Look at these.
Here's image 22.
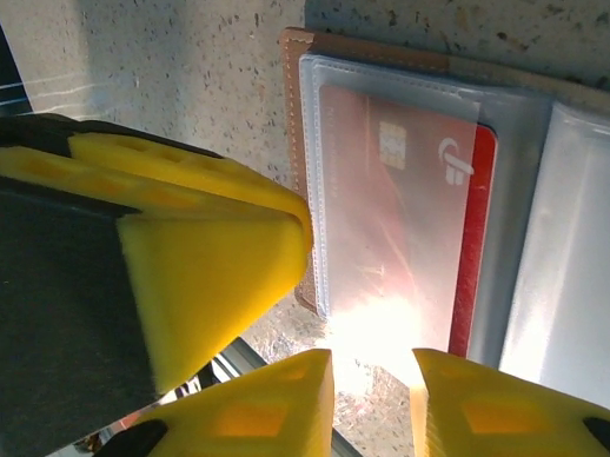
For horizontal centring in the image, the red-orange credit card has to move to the left.
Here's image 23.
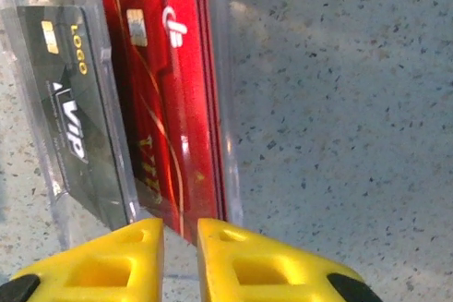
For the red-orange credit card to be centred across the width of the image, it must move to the right.
